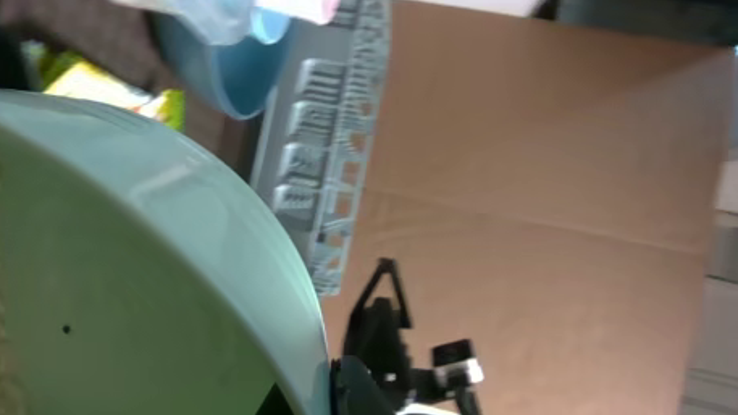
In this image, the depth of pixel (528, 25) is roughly 1.09 m.
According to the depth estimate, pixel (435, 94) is 1.09 m from the camera.
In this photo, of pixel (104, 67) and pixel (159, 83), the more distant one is pixel (159, 83).
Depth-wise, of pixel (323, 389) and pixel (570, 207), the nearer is pixel (323, 389).
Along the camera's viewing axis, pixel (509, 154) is 1.08 m out.
